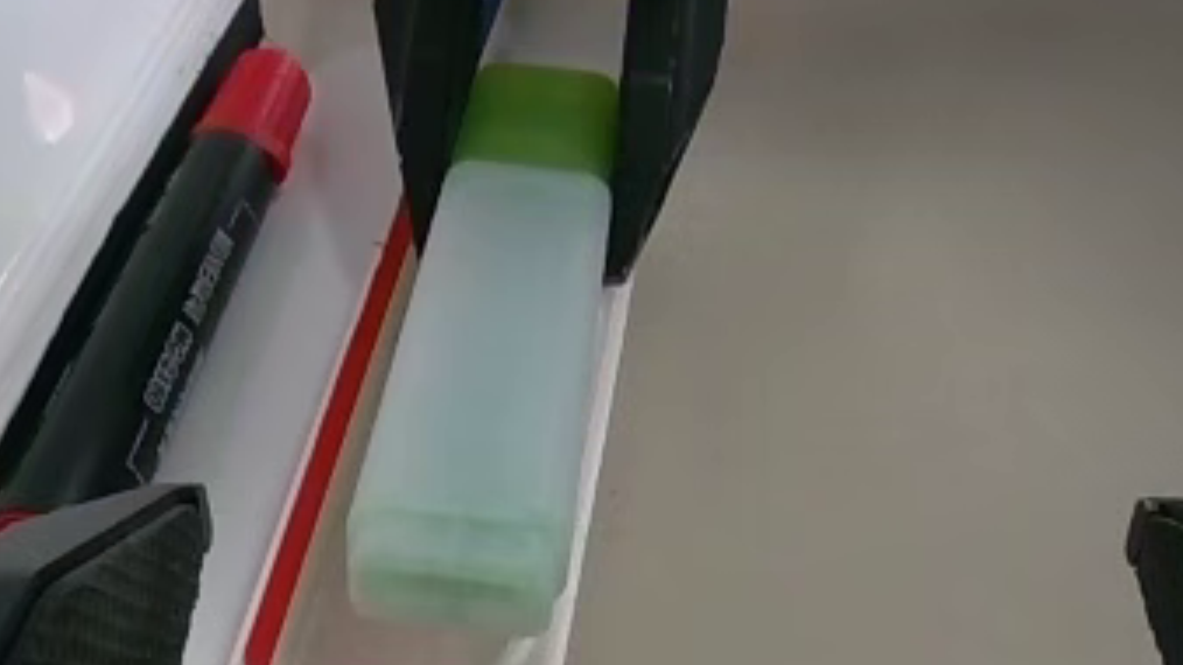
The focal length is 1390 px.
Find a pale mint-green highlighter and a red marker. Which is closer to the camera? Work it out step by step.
Pale mint-green highlighter: pixel (467, 495), depth ≈ 17.9 cm
Red marker: pixel (110, 414), depth ≈ 21.3 cm
Depths: 17.9 < 21.3
Answer: pale mint-green highlighter
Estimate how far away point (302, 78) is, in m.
0.273
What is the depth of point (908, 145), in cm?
26.3
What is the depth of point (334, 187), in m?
0.255
